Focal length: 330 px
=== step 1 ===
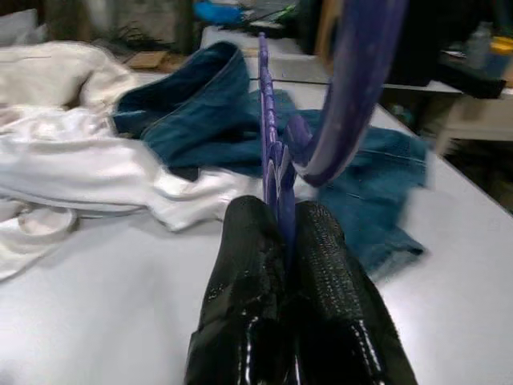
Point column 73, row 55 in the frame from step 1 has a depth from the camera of 41.3 cm.
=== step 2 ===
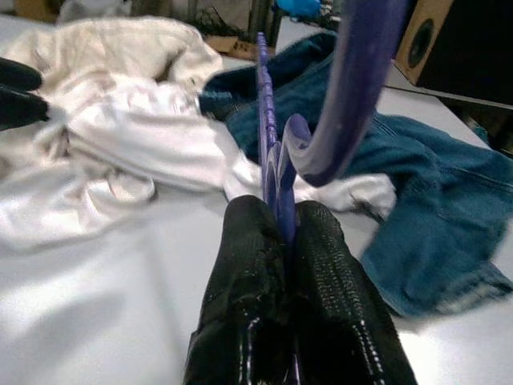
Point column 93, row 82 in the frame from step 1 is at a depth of 41.3 cm.
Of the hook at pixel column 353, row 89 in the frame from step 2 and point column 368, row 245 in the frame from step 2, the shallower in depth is the hook at pixel column 353, row 89 in the frame from step 2.
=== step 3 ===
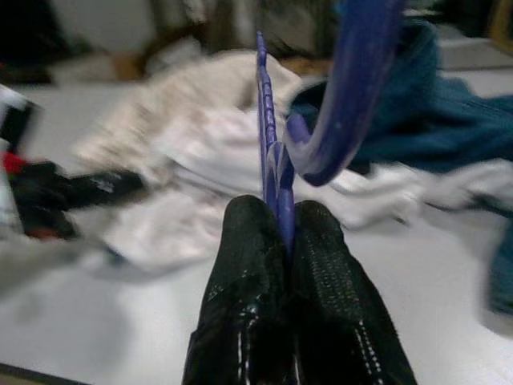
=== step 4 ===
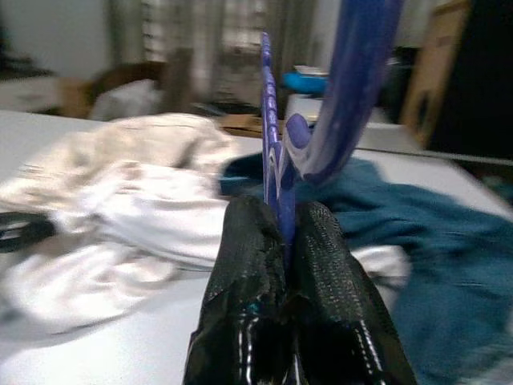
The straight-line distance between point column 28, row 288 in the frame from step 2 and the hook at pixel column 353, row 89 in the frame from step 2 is 25.0 cm.
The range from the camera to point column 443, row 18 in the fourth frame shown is 80.5 cm.
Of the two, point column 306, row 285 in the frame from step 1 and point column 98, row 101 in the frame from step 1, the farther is point column 98, row 101 in the frame from step 1.
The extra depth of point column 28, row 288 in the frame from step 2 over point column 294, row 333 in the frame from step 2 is 15.3 cm.
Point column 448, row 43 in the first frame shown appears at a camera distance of 95.6 cm.
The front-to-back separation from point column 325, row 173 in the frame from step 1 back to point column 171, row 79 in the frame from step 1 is 27.4 cm.
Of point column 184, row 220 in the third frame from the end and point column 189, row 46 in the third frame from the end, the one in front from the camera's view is point column 184, row 220 in the third frame from the end.
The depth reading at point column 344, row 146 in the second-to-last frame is 5.4 cm.
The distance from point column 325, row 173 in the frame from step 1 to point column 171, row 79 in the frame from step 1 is 31.3 cm.
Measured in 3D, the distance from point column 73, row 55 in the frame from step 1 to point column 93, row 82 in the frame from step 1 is 4.5 cm.
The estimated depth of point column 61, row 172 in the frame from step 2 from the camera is 26.8 cm.
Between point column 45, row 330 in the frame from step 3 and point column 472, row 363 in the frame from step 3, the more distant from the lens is point column 45, row 330 in the frame from step 3.
